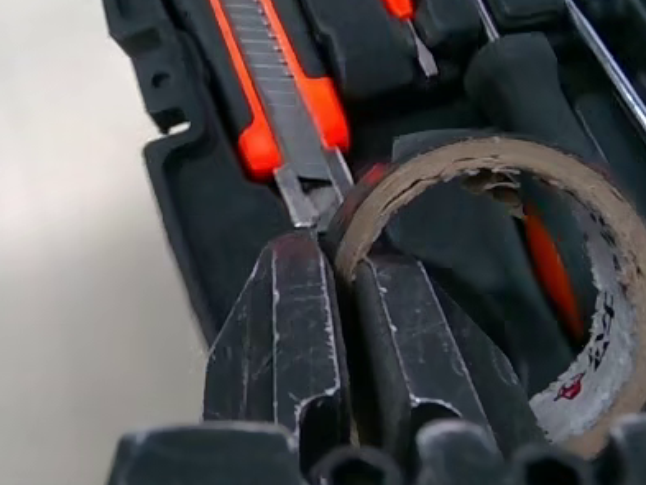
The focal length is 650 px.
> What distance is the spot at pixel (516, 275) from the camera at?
15.1 centimetres.
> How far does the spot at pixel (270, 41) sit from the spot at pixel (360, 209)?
9.3 centimetres.
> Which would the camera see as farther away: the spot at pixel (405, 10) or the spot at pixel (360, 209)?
The spot at pixel (405, 10).
